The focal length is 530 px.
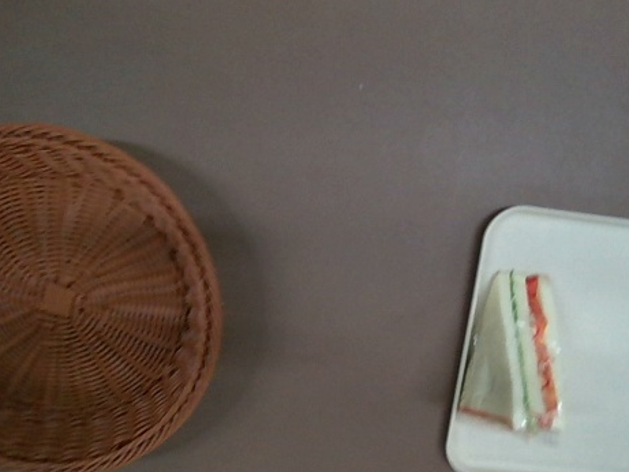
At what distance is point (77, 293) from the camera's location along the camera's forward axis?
47.1 cm

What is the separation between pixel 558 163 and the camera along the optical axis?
47.2 cm

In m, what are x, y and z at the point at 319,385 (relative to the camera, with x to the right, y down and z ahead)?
(0.005, 0.143, 0.496)

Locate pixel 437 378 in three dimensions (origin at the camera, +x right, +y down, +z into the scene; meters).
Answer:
(0.118, 0.137, 0.496)

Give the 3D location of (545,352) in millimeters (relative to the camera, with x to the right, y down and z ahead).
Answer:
(193, 98, 428)

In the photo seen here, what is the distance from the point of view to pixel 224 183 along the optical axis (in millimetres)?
474

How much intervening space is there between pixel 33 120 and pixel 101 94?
6.3cm

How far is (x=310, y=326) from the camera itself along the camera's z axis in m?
0.49

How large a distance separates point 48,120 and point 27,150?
0.05m

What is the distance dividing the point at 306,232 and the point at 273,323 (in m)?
0.09

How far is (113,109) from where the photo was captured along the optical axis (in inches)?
18.42

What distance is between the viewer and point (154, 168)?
473 mm

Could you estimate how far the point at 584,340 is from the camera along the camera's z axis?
487 millimetres

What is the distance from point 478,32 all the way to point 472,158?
0.350ft

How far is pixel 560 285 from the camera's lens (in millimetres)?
482

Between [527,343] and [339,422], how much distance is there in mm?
192

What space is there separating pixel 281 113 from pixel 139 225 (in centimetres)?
15.5

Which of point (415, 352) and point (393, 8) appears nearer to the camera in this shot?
point (393, 8)

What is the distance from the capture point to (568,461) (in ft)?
1.64
